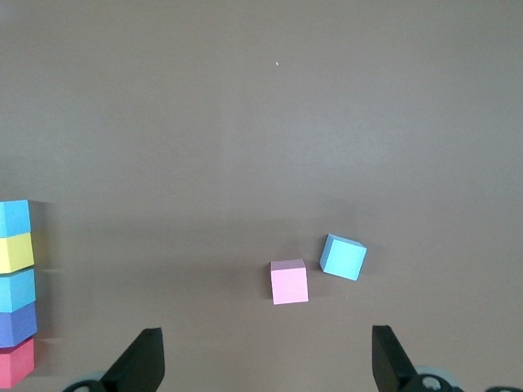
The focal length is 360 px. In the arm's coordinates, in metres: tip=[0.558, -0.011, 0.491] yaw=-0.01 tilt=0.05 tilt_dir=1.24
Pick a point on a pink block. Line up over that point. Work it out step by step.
Pink block: pixel (288, 273)
Spot straight below the gripper: (279, 218)
Gap right in the image ≈ 0.014 m
Gap up in the image ≈ -0.089 m
Image right, in the arm's axes = (cos(yaw), sin(yaw)) = (cos(-0.01), sin(-0.01)) = (1.000, -0.010)
Image up, in the arm's axes = (-sin(yaw), cos(yaw)) = (0.010, 1.000)
Move = gap right × image right + gap up × image up = 0.014 × (1.000, -0.010) + (-0.089) × (0.010, 1.000) = (0.013, -0.089) m
New position = tip + move = (0.558, -0.011) + (0.013, -0.089) = (0.571, -0.100) m
Distance to move = √(0.013² + (-0.089)²) = 0.090 m
Lined up already (within 0.02 m)? 0.090 ≥ 0.02, so no
